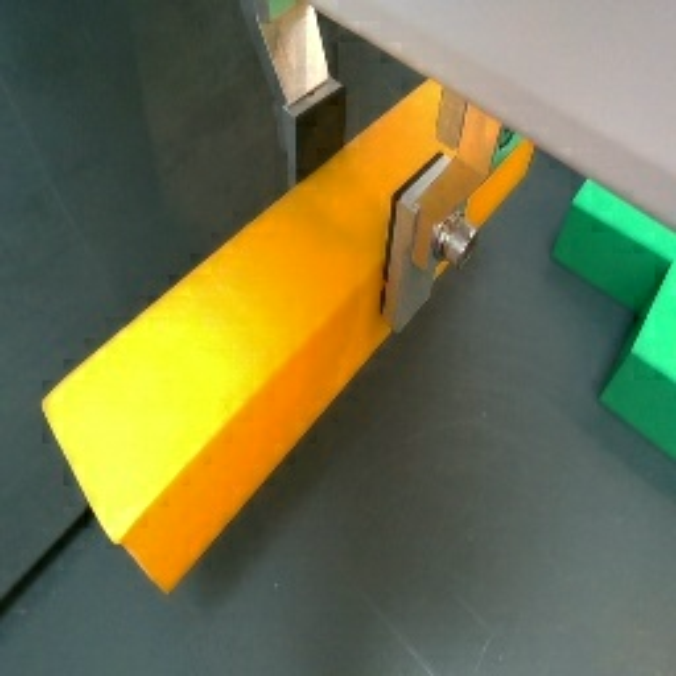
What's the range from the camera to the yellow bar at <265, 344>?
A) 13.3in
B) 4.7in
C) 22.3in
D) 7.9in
B) 4.7in
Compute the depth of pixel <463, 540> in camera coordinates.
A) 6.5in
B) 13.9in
A) 6.5in
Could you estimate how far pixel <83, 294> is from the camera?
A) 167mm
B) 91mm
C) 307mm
A) 167mm
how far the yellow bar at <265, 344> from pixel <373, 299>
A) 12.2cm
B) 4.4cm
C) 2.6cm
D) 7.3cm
B) 4.4cm
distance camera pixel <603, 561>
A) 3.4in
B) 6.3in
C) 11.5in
B) 6.3in
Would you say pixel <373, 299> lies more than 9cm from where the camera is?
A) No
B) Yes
B) Yes
